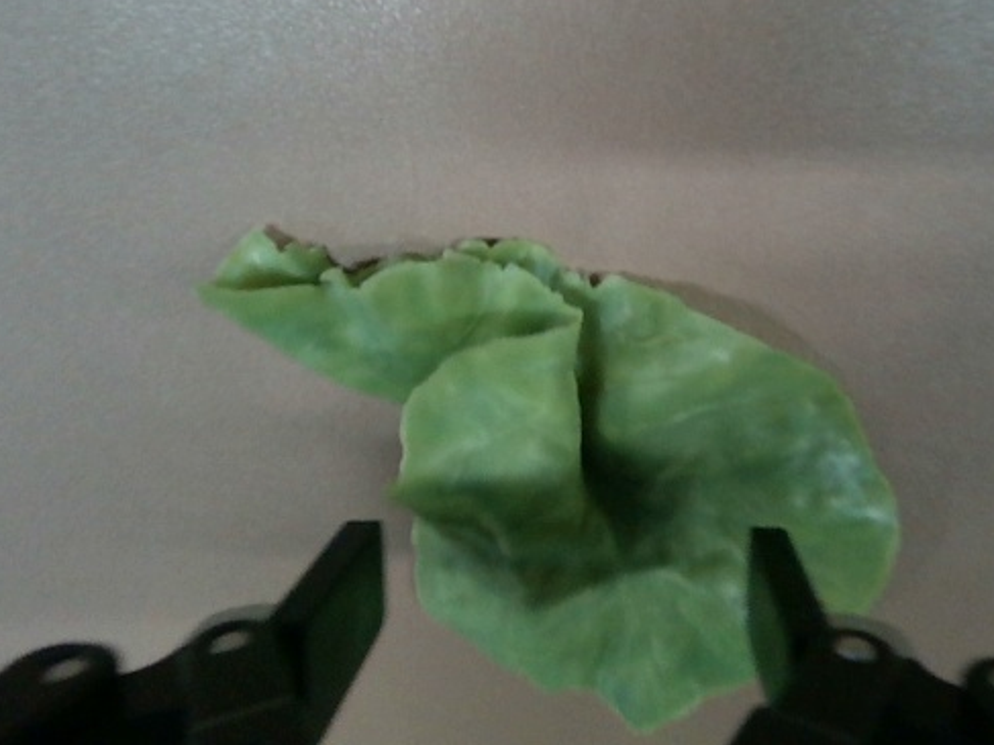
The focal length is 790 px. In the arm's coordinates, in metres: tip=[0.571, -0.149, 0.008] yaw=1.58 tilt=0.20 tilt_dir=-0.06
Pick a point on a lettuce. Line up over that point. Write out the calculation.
Lettuce: at (590, 486)
Going straight down, the gripper lands at: (564, 579)
Gap right in the picture ≈ 0.005 m
Gap up in the picture ≈ 0.021 m
Picture right, in the arm's axes = (cos(yaw), sin(yaw)) = (cos(1.58), sin(1.58)) = (-0.009, 1.000)
Picture up, in the arm's axes = (-sin(yaw), cos(yaw)) = (-1.000, -0.009)
Move = gap right * picture right + gap up * picture up = 0.005 * (-0.009, 1.000) + 0.021 * (-1.000, -0.009) = (-0.021, 0.005) m
Target = tip + move = (0.571, -0.149) + (-0.021, 0.005) = (0.550, -0.144) m
Distance to move = sqrt((-0.021)^2 + 0.005^2) = 0.022 m
Already lined up (within 0.02 m)? 0.022 >= 0.02, so no
